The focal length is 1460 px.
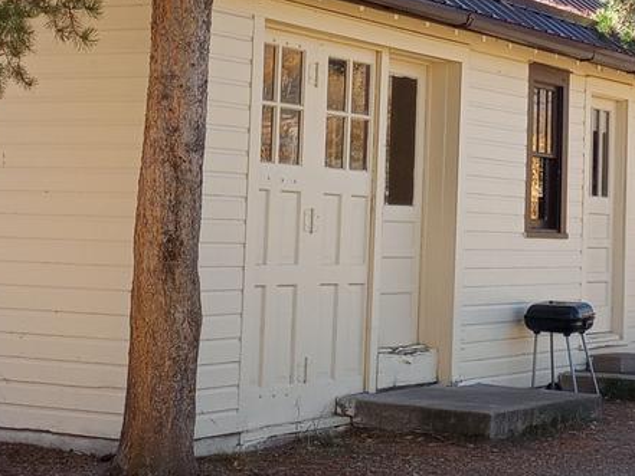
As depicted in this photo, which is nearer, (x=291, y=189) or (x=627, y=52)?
(x=291, y=189)

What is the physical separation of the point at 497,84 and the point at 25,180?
4.19 metres

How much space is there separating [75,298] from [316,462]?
1747mm

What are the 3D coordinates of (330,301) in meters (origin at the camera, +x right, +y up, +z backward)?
(0.10, -0.43, -9.94)

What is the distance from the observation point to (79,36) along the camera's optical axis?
765cm

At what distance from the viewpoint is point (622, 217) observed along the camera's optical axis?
1386cm

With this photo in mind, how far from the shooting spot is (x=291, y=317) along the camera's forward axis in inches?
376

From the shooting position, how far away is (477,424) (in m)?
9.63

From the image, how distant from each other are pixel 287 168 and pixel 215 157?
82 cm

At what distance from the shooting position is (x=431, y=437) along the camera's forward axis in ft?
32.1

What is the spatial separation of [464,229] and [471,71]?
1243 millimetres

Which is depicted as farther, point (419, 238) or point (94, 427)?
point (419, 238)

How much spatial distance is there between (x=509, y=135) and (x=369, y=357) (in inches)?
100

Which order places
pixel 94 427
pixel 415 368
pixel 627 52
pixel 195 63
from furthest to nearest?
pixel 627 52
pixel 415 368
pixel 94 427
pixel 195 63

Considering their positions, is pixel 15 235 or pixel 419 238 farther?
pixel 419 238

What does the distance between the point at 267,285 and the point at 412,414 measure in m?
1.40

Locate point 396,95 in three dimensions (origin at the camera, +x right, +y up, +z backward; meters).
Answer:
(0.60, 1.07, -10.89)

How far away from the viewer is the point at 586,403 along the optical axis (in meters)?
10.8

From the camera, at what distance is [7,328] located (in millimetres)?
9179

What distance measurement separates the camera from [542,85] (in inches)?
488

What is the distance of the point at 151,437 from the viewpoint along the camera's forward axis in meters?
7.58

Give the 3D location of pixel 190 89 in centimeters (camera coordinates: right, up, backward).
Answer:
(-63, 76, -746)

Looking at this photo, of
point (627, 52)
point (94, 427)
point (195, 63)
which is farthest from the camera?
point (627, 52)
